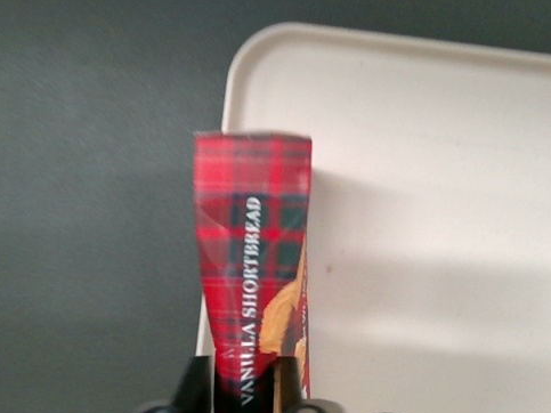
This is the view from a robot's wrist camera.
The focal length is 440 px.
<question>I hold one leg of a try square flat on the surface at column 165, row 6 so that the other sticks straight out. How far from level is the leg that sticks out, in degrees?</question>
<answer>90°</answer>
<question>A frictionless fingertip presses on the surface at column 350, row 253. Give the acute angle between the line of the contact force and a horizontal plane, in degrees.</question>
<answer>90°</answer>
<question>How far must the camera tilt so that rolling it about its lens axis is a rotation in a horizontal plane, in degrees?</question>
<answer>3°</answer>
